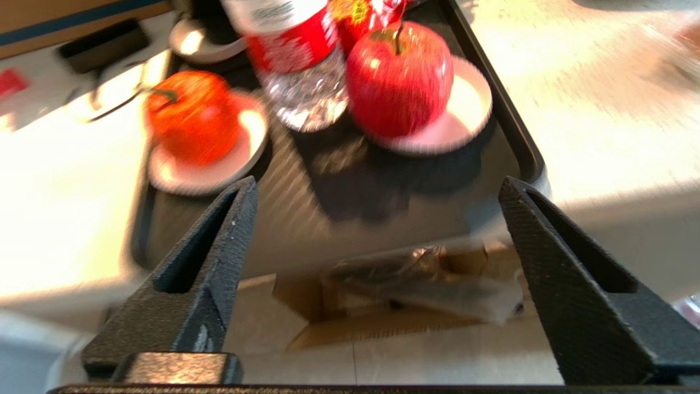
farthest of the spot at <383, 212> and the spot at <652, 42> ... The spot at <652, 42>.
the spot at <331, 241> camera depth ... 9.8 inches.
closer to viewer the spot at <631, 84> vs the spot at <439, 75> ... The spot at <439, 75>.
the black tray at pixel <514, 132> camera range ... 10.3 inches.
the spot at <205, 62>-the spot at <85, 255> closer to camera ... The spot at <85, 255>.
